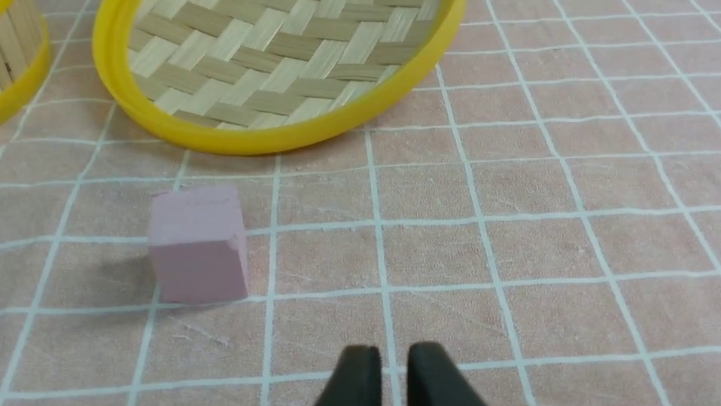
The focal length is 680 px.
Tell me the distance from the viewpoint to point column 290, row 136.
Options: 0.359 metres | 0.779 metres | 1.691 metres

0.359 metres

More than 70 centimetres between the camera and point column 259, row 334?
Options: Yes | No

No

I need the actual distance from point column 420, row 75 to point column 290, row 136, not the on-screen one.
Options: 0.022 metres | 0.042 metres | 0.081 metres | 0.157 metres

0.081 metres

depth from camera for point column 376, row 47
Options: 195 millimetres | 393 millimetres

393 millimetres

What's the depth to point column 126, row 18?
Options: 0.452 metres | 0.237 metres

0.452 metres

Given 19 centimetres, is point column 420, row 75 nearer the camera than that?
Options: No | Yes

No

